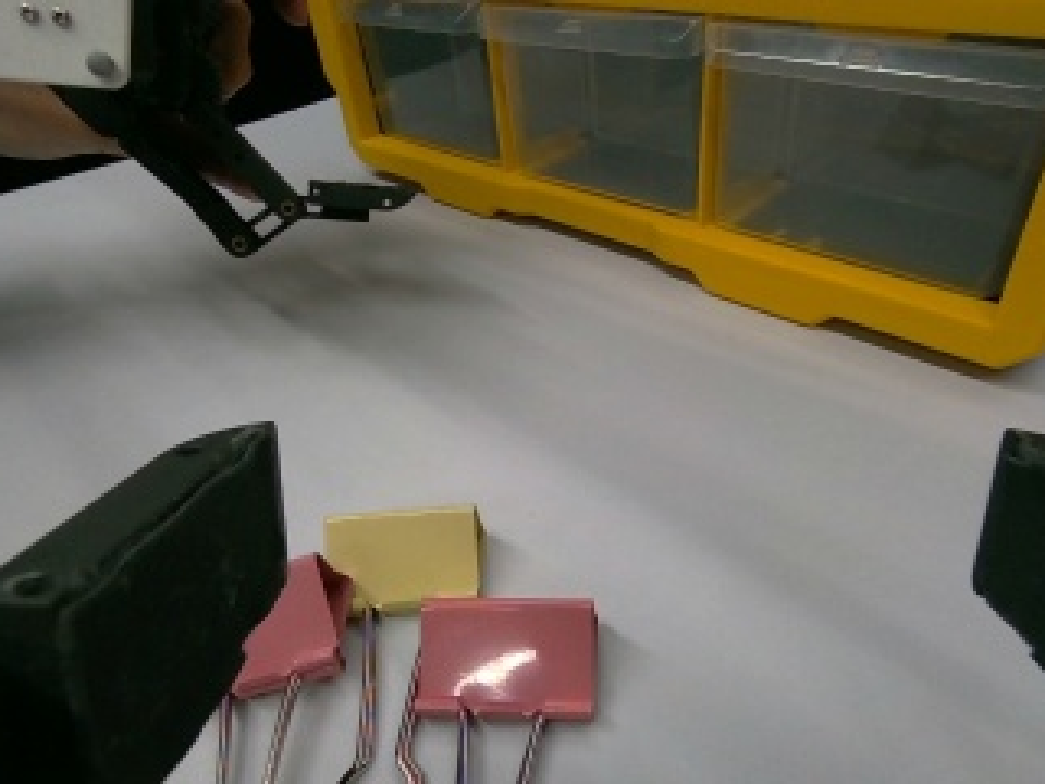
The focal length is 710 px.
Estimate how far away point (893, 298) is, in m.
0.25
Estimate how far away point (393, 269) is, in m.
0.35
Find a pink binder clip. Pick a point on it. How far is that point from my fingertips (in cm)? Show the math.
Where the fingertips would meet: pixel (614, 433), depth ≈ 11.2 cm
Pink binder clip: pixel (507, 648), depth ≈ 16.7 cm
Ahead = object depth - fingertip depth = 16.7 - 11.2 = 5.5 cm
Right of the fingertips ≈ -2.1 cm
Down from the fingertips ≈ 5.4 cm
Distance = sqrt(ahead^2 + right^2 + down^2) = sqrt(5.5^2 + (-2.1)^2 + 5.4^2) = 8.0 cm
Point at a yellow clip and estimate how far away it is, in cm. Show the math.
Location: (406, 553)
Edge pixels: (333, 567), (482, 555)
Span in pixels = sqrt((482 - 333)^2 + (567 - 555)^2) = 149 px
Physical span ≈ 4.0 cm
Depth = focal length * physical span / span in pixels = 710 * 4.0 / 149 = 19.1 cm
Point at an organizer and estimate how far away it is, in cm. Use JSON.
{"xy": [840, 151], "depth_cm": 25.2}
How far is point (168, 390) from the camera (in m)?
0.28
